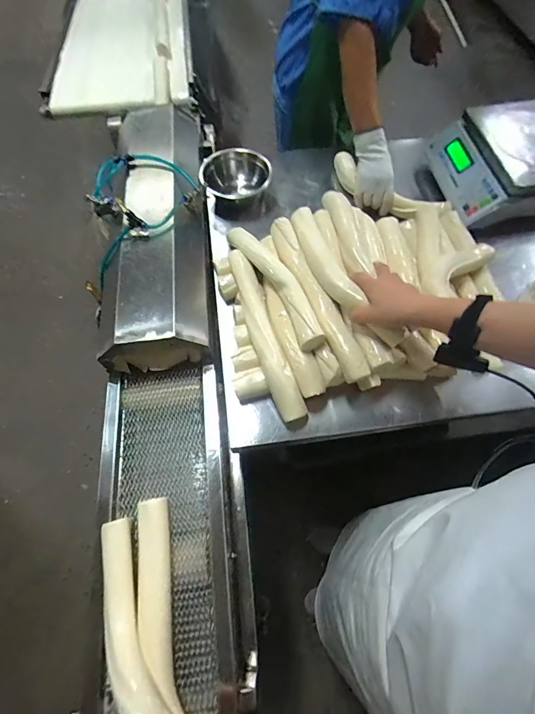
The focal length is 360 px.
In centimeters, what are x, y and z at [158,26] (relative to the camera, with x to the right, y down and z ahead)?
(-40.1, -121.0, 132.8)

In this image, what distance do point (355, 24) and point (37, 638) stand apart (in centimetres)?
194.2

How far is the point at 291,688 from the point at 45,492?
41.13 inches

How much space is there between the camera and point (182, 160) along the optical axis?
0.906 meters

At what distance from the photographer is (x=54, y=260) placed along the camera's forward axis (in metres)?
1.798

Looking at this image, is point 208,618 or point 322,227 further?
point 322,227

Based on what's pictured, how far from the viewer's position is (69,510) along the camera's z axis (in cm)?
132.2

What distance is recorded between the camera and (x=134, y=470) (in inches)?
24.80

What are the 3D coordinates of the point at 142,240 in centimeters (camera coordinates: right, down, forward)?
(-24.8, -23.1, 71.9)

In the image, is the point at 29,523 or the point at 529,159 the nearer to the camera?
the point at 529,159

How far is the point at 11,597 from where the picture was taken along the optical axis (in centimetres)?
123.6

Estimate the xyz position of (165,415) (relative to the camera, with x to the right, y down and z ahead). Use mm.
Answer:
(-190, 108, 672)

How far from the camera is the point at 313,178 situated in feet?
3.198

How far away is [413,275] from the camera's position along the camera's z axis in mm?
713

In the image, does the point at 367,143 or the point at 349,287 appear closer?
the point at 349,287

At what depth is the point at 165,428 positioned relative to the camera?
0.660 metres

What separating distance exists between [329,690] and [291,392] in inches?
41.57

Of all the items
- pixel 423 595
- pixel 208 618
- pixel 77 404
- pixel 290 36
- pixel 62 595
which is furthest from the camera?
pixel 77 404

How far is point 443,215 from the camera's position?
81.1cm

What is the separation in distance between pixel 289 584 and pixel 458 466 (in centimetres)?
70.9

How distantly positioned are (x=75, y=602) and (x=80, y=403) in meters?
0.750

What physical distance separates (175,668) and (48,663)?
1.079 meters

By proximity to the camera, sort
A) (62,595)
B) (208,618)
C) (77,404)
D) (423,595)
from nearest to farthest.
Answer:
(423,595) → (208,618) → (62,595) → (77,404)
